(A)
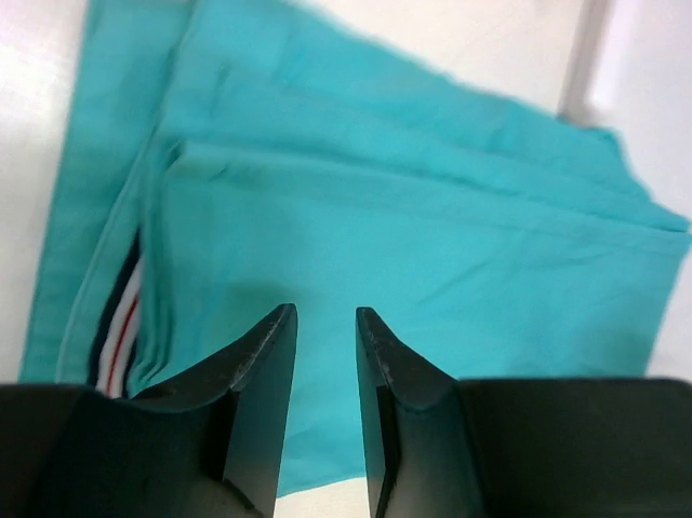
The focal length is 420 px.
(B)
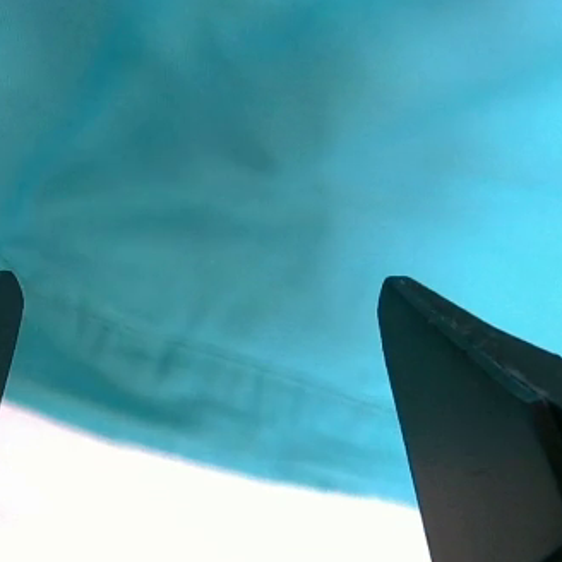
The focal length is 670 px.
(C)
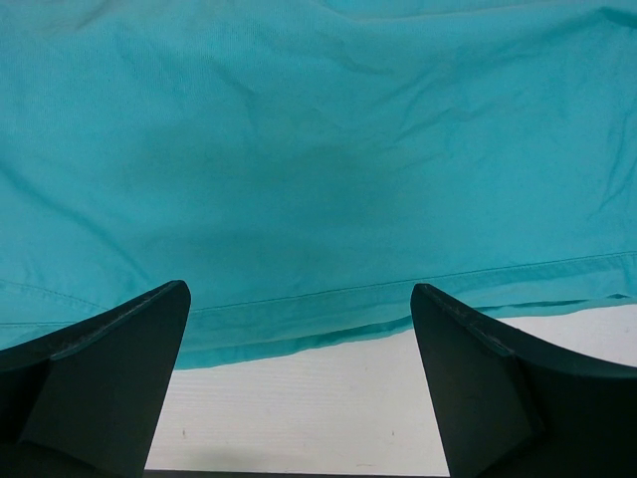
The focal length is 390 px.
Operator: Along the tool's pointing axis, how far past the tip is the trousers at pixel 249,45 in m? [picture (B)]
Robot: 0.052 meters
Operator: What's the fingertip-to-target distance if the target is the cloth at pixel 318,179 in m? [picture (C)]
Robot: 0.114 meters
